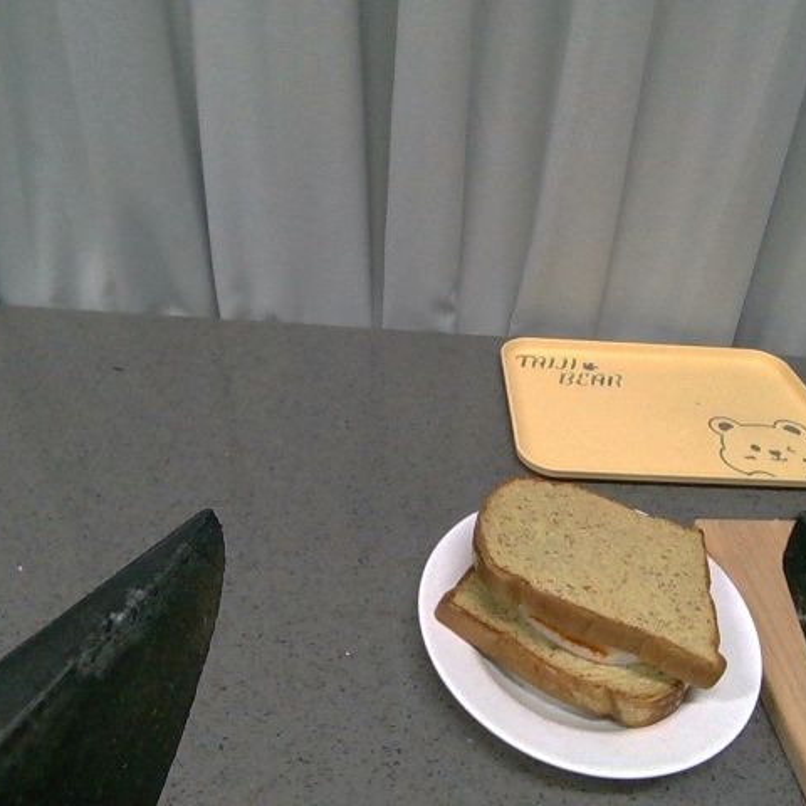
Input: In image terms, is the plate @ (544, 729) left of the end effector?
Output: No
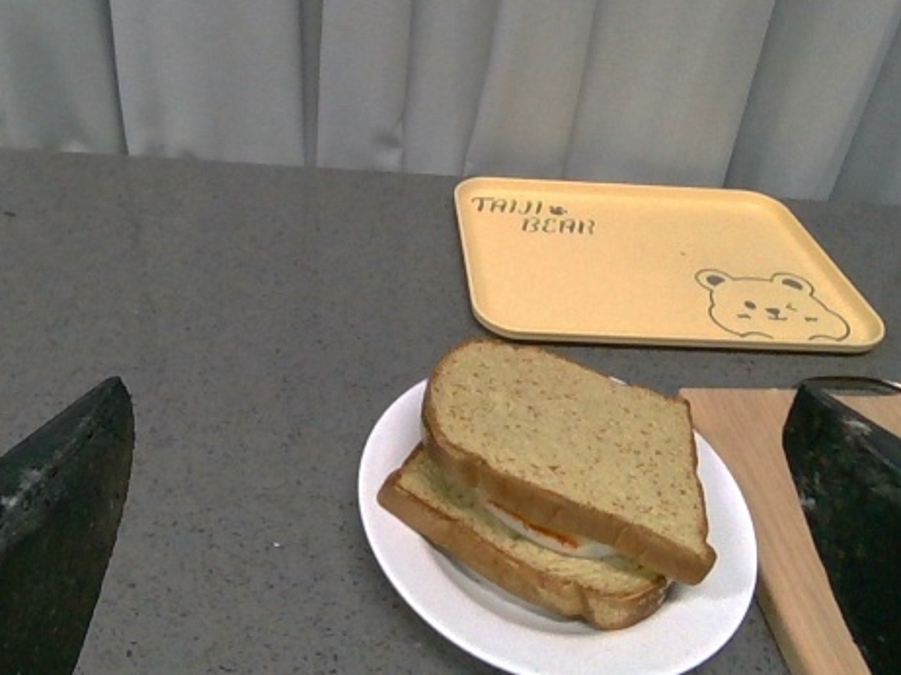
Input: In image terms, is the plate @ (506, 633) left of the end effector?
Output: No
